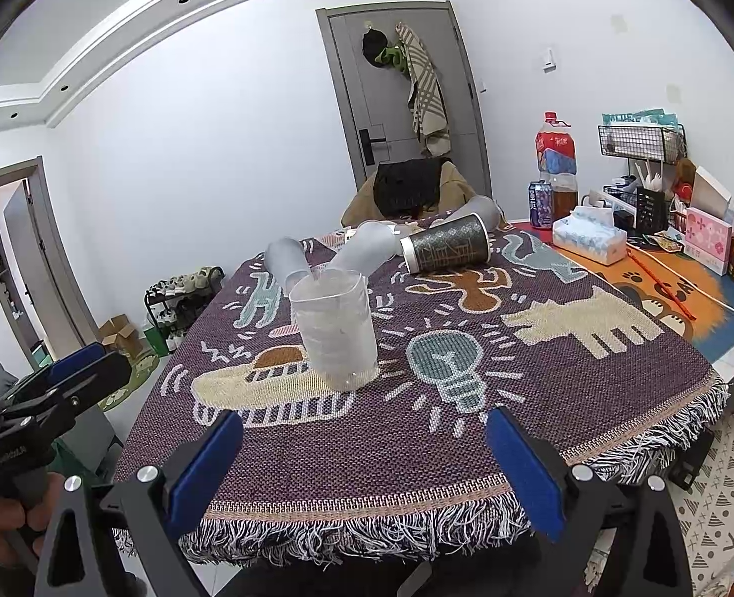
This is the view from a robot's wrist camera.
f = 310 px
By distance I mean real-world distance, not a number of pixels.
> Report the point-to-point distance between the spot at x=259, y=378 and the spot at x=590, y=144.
~1342 millimeters.
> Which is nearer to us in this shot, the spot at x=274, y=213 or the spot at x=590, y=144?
The spot at x=590, y=144.
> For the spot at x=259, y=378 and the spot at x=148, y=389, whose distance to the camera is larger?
The spot at x=148, y=389.
